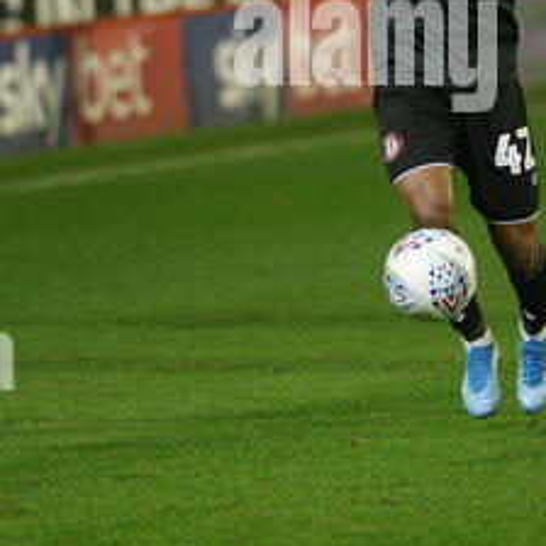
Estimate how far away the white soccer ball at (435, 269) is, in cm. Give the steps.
Opposite edges: (383, 274), (477, 274)
True size ≈ 28.7 cm
Size in pixels = 477 − 383 = 94 px
Focal length ≈ 3010 px
Distance = focal length × true size ÷ size in pixels = 3010 × 28.7 ÷ 94 = 919.0 cm
